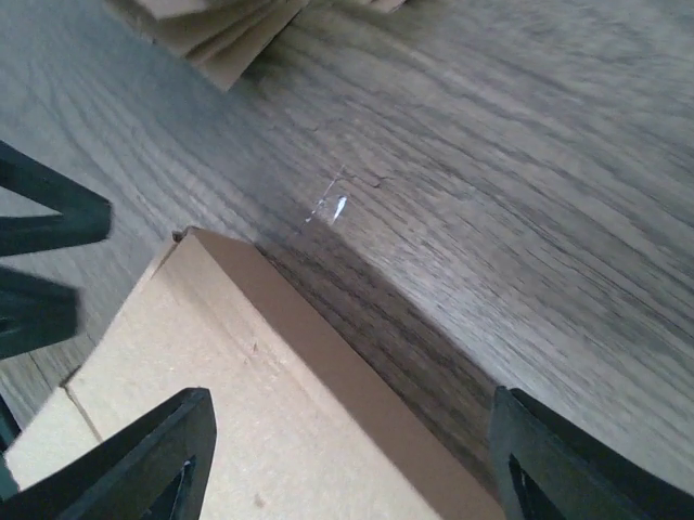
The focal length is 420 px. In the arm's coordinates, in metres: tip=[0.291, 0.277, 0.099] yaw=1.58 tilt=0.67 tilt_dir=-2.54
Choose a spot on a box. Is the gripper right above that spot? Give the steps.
Box: at (319, 441)
Spot straight below the gripper: (439, 363)
Error right in the picture: about -0.028 m
Error up in the picture: about -0.021 m
Picture right, in the arm's axes = (cos(yaw), sin(yaw)) = (cos(1.58), sin(1.58)) = (-0.009, 1.000)
Picture up, in the arm's axes = (-sin(yaw), cos(yaw)) = (-1.000, -0.009)
Move = error right * picture right + error up * picture up = -0.028 * (-0.009, 1.000) + (-0.021) * (-1.000, -0.009) = (0.021, -0.028) m
Target = tip + move = (0.291, 0.277) + (0.021, -0.028) = (0.312, 0.249) m
Distance to move = sqrt(0.021^2 + (-0.028)^2) = 0.035 m
Lined up (within 0.02 m)? 0.035 >= 0.02, so no
